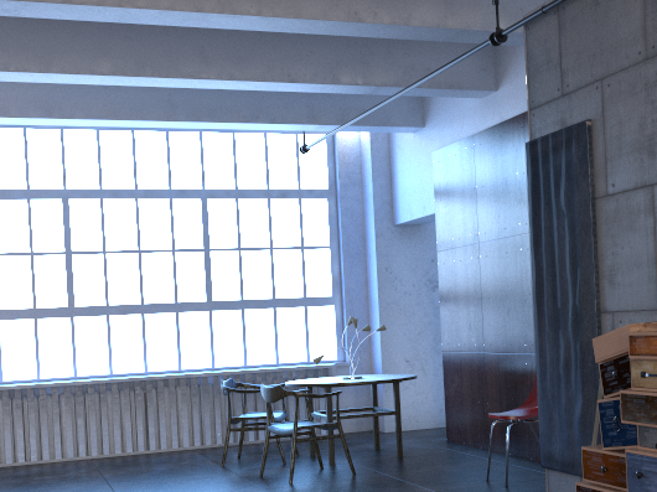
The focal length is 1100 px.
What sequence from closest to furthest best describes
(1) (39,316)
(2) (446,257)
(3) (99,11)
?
(3) (99,11) < (2) (446,257) < (1) (39,316)

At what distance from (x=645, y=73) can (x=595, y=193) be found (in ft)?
2.81

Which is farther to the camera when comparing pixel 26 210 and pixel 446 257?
pixel 26 210

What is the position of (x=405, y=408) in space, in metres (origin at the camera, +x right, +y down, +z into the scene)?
(0.93, 1.97, 13.23)

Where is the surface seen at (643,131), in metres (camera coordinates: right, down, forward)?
(1.76, -0.64, 6.03)

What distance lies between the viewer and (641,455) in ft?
15.5

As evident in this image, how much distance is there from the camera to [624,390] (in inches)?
189

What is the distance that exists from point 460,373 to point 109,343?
4121 mm

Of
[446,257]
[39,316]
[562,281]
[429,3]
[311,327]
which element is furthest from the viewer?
[311,327]

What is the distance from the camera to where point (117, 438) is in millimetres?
12475

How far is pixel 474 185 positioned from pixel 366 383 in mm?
2264

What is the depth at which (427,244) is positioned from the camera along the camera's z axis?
13469 mm

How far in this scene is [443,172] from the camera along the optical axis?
461 inches

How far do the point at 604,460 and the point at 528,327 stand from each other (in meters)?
4.62

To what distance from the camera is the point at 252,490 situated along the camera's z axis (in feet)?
30.1

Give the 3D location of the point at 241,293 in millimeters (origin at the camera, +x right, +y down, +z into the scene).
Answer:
(-1022, 568, 13316)

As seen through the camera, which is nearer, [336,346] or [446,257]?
[446,257]

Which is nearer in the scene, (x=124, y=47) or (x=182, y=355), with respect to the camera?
(x=124, y=47)

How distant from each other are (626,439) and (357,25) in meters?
4.10

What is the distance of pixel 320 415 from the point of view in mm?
10748

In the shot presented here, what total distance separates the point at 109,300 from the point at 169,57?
4.15 meters

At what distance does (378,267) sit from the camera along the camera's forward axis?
13281 mm

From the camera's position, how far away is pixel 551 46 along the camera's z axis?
23.3 feet
